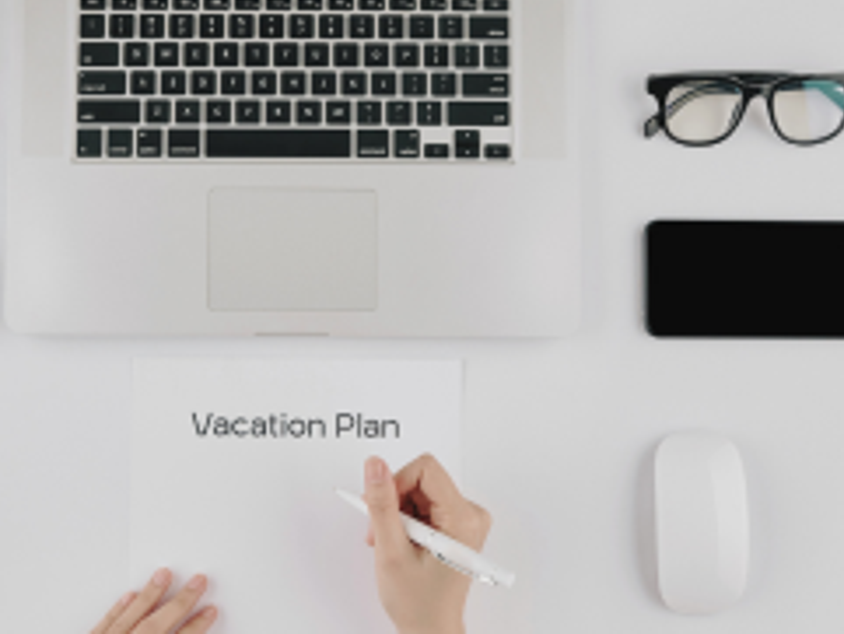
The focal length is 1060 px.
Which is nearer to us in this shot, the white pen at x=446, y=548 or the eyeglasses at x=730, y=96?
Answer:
white pen
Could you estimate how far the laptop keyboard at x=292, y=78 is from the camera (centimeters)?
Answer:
67.6
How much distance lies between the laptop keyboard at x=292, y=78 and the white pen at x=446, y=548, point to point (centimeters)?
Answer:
30.3
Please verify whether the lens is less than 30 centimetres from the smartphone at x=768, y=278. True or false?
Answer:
false
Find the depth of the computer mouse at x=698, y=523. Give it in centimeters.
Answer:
66.0
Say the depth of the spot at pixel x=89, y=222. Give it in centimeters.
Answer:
67.0
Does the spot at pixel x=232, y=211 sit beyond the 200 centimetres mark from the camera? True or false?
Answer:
false
